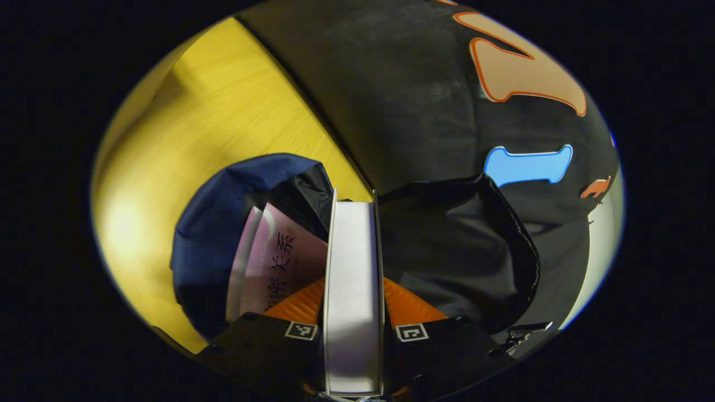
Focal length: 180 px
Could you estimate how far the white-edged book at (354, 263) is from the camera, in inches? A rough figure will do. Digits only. 4
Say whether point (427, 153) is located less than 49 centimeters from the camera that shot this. yes
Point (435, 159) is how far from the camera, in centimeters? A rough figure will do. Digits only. 35
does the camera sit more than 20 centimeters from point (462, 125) yes
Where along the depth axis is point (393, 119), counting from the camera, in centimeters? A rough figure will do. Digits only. 29
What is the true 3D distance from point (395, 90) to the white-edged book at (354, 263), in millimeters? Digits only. 288
